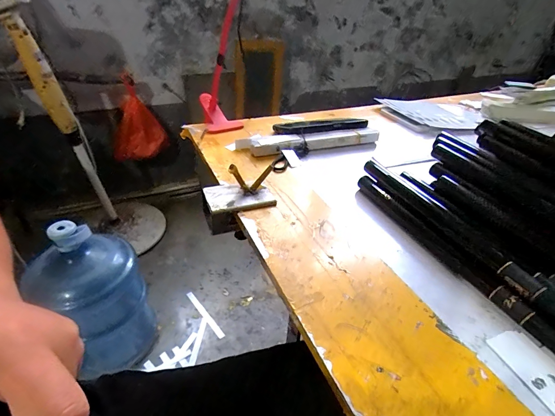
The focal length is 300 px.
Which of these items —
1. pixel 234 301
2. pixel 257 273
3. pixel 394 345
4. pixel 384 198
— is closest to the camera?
pixel 394 345

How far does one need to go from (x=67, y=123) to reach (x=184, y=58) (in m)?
0.569

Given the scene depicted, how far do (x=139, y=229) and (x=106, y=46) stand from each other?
73.1cm

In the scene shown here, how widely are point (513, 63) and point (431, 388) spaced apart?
2688 millimetres

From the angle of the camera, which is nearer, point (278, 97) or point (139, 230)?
point (139, 230)

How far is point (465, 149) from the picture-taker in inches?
16.07

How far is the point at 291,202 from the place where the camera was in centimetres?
37.9

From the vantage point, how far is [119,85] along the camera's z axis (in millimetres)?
1236

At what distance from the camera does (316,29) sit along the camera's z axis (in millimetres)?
1518

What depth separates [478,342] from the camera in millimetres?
243

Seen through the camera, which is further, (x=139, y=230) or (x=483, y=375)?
(x=139, y=230)

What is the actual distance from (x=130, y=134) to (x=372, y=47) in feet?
4.215

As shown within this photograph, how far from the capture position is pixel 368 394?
208mm

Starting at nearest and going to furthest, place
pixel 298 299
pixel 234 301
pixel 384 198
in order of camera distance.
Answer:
pixel 298 299 < pixel 384 198 < pixel 234 301

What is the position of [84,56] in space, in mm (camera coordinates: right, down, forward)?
(-742, -584, 1172)

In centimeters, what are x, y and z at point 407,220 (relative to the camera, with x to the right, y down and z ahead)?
(15.0, 1.4, 35.3)

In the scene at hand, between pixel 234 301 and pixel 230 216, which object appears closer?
pixel 230 216

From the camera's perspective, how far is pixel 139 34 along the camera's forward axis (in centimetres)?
118.7

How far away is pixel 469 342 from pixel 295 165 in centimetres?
30.9

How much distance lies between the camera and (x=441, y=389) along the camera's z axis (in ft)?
0.697

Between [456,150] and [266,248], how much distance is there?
29.3 centimetres

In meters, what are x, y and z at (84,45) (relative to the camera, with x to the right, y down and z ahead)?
(-0.733, -0.616, 1.158)

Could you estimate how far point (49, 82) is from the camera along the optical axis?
0.950m
